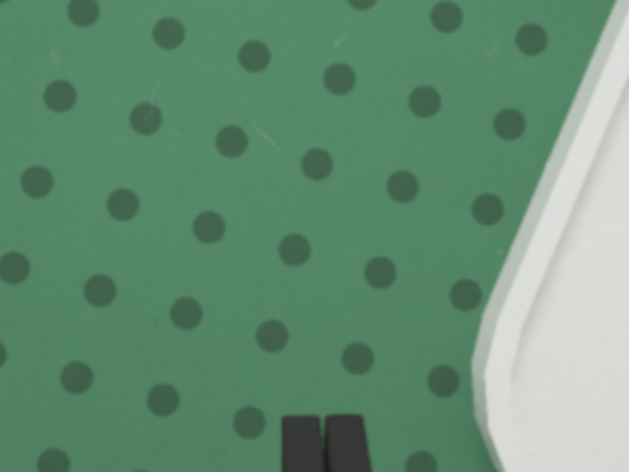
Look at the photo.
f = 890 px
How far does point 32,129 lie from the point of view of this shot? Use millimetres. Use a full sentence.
The depth of point 32,129 is 206 mm.

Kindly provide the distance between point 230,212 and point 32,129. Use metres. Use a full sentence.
The segment joining point 230,212 and point 32,129 has a length of 0.051 m.

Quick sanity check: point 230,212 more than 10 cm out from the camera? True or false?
true

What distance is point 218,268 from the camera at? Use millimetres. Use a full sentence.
From where the picture was taken, point 218,268 is about 211 mm away.

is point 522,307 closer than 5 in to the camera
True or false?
false

